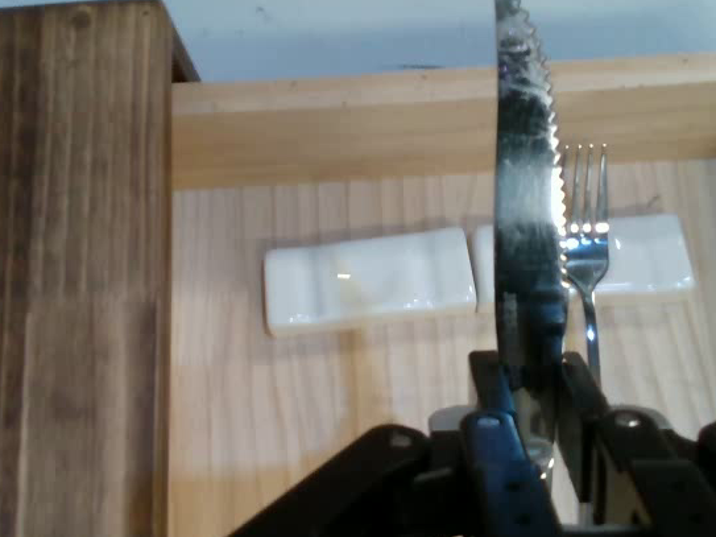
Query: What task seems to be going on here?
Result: The gripper seems to be picking up or placing a knife as part of arranging cutlery on the white rests.
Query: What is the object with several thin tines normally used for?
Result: It is normally used for picking up and eating food.
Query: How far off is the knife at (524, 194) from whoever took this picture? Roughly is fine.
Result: 16 centimetres
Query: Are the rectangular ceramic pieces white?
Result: Yes, they are white.
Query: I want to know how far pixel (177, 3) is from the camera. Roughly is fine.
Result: 49 centimetres
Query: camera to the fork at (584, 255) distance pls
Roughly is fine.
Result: 39 centimetres
